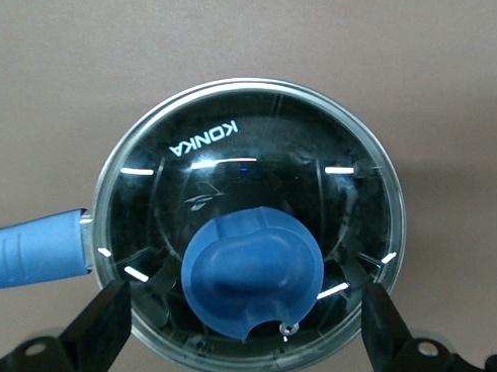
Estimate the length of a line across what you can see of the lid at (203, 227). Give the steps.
True size ~ 17.2 cm
Edges: (94, 227), (404, 227)
Apparent size = 404 - 94 = 310 px
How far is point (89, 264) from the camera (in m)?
0.23
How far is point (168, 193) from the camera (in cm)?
21.0
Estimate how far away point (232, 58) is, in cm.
28.6
